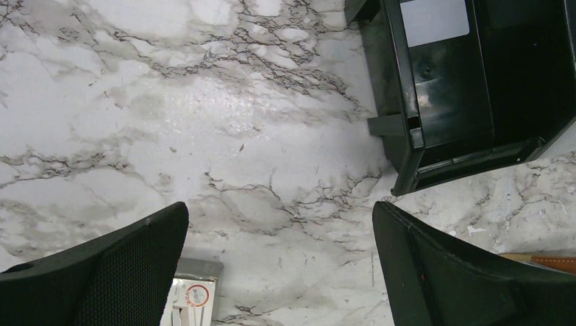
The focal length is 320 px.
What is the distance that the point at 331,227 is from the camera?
275 mm

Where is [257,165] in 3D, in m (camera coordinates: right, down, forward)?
(-0.025, 0.002, 0.266)

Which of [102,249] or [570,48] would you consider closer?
[102,249]

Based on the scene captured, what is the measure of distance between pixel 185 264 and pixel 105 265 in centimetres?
18.6

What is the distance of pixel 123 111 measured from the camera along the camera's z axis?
25.7 cm

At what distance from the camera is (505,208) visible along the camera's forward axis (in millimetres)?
282

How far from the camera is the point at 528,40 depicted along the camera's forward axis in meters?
0.222

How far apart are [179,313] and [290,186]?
13.0 cm

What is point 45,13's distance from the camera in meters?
0.247

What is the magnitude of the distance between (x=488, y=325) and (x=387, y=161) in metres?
0.216

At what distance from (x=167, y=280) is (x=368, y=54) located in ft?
0.734

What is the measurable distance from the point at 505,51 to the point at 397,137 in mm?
117

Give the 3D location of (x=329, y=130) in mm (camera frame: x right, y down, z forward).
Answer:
(35, -27, 267)

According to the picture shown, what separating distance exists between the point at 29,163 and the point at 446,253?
0.996ft

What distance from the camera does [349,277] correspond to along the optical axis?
0.280 m

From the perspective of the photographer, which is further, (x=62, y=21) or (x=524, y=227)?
(x=524, y=227)

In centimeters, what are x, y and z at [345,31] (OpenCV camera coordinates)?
(4.7, -10.7, 26.0)

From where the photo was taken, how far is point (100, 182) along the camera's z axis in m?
0.261

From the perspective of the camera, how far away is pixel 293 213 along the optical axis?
0.891ft

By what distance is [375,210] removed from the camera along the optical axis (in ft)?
0.486

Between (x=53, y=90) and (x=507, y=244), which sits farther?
(x=507, y=244)

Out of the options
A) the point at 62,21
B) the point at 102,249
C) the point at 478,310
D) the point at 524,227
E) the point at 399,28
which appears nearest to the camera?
the point at 478,310

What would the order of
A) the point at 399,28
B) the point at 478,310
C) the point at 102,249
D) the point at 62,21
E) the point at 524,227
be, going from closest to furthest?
1. the point at 478,310
2. the point at 102,249
3. the point at 399,28
4. the point at 62,21
5. the point at 524,227
